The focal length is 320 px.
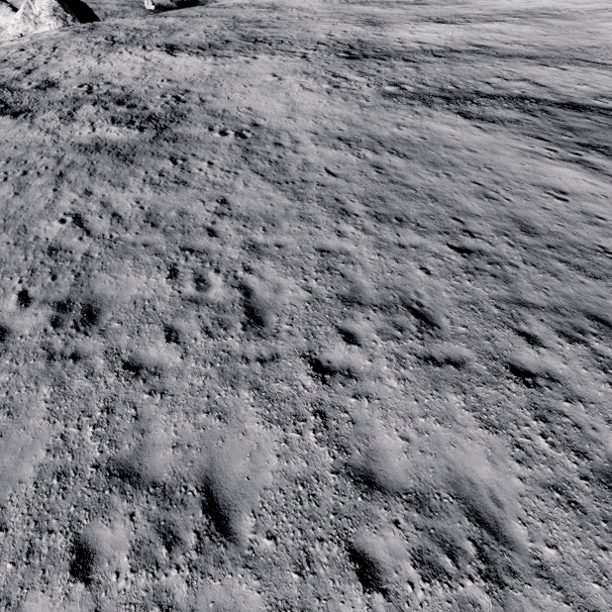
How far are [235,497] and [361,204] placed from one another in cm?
964

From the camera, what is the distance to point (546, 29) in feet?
118

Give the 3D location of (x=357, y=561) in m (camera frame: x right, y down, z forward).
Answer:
(0.75, 3.67, 4.58)

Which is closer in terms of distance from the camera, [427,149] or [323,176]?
[323,176]

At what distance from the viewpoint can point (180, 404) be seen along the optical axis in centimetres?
625

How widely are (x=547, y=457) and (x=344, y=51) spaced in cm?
3775

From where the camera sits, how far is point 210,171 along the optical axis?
13268mm

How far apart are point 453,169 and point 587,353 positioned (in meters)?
9.08

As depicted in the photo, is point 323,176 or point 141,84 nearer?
point 323,176

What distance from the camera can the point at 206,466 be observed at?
547 cm

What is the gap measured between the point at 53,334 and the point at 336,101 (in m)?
19.9

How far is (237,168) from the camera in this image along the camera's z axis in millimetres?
13427

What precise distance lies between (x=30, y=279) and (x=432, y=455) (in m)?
10.9

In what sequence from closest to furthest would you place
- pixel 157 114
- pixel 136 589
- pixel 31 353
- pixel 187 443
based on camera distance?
pixel 136 589 → pixel 187 443 → pixel 31 353 → pixel 157 114

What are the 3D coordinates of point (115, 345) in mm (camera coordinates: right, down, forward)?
(-4350, 887, 7253)

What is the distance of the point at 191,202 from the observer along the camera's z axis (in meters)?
11.6

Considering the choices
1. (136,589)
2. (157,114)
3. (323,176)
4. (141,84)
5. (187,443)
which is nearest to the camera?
(136,589)

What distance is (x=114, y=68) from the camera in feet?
89.5

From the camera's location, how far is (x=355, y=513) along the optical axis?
4980mm

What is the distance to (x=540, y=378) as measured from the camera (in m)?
6.50

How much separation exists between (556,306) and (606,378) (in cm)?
201

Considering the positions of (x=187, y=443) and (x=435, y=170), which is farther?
(x=435, y=170)

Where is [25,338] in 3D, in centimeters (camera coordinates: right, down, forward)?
(-656, 75, 743)
